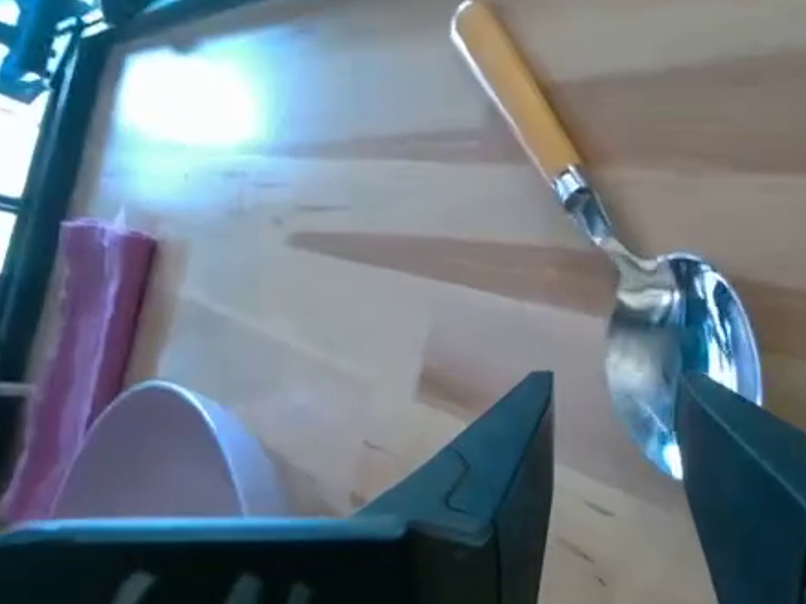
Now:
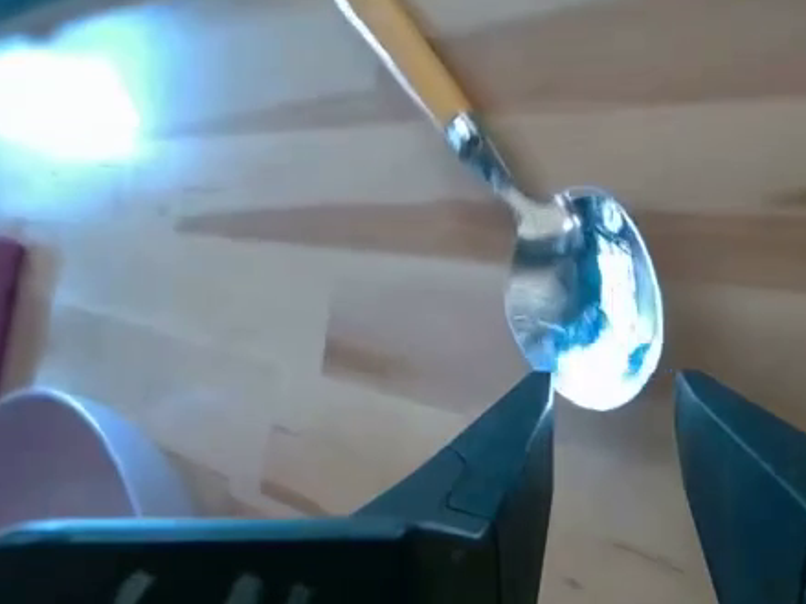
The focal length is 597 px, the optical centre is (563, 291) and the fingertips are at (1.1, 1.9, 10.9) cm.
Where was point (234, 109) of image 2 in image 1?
[351, 134]
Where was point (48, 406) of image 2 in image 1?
[168, 399]
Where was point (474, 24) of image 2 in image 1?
[587, 73]
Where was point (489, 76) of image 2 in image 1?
[599, 126]
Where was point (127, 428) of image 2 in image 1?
[236, 425]
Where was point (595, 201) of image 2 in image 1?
[700, 269]
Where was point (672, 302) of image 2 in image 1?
[772, 377]
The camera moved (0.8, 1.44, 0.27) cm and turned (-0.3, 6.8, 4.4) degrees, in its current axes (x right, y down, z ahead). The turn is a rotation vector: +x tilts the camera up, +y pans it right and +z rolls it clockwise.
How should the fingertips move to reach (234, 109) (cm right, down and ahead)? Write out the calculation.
Same point in image 1: (351, 134)
Lens distortion: small
Corrected for the turn = (351, 134) rotated by (0.3, -6.8, -4.4) degrees = (255, 143)
Shift in y = 143 - 109 = 34 px
Pixels from centre = 143 - 291 = -148 px
Depth = (focal length · move down - pixels from centre · move ahead) / shift = (597 · 1.44 - (-148) · 0.27) / 34 = (859.68 - (-39.96)) / 34 = 899.64 / 34 = 26.5 cm
Right of the camera ≈ -14.8 cm
Down from the camera ≈ -8.2 cm
Offset = (right, down, depth) - fingertips = (-14.8, -8.2, 26.5) - (1.1, 1.9, 10.9) = (-15.9, -10.1, 15.6) cm
Would closing now pinch that exact spot? no
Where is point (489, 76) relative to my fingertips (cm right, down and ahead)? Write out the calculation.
Same point in image 1: (599, 126)
Lens distortion: small
Corrected for the turn = (599, 126) rotated by (0.3, -6.8, -4.4) degrees = (515, 123)
Shift in y = 123 - 76 = 47 px
Pixels from centre = 123 - 291 = -168 px
Depth = (focal length · move down - pixels from centre · move ahead) / shift = (597 · 1.44 - (-168) · 0.27) / 47 = (859.68 - (-45.36)) / 47 = 905.04 / 47 = 19.3 cm
Right of the camera = (x - centre x) · depth / focal length = (489 - 563) · 19.3 / 597 = -2.4 cm
Down from the camera = (y - centre y) · depth / focal length = (76 - 291) · 19.3 / 597 = -7.0 cm
Offset = (right, down, depth) - fingertips = (-2.4, -7.0, 19.3) - (1.1, 1.9, 10.9) = (-3.5, -8.9, 8.4) cm
Would closing now pinch that exact spot? no
